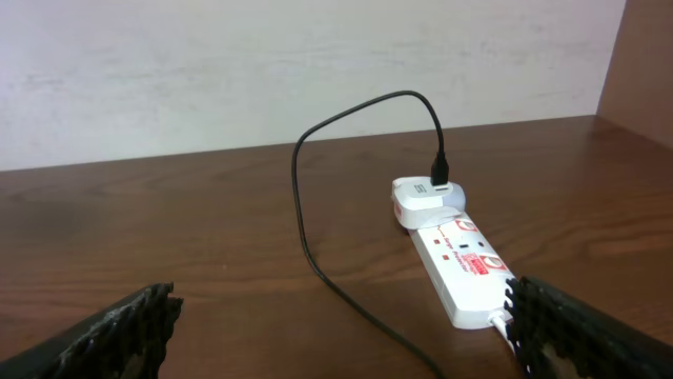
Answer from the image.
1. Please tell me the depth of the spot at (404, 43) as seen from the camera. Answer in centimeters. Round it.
Approximately 55 centimeters.
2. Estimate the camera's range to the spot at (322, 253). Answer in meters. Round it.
It's roughly 0.36 meters from the lens.
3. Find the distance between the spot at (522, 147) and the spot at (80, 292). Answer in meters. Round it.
Best guess: 0.61 meters.
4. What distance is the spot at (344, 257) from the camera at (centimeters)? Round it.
I'd say 35 centimeters.
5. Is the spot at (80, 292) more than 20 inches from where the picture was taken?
no
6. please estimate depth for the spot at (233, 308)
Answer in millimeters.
It's 302 millimeters away.
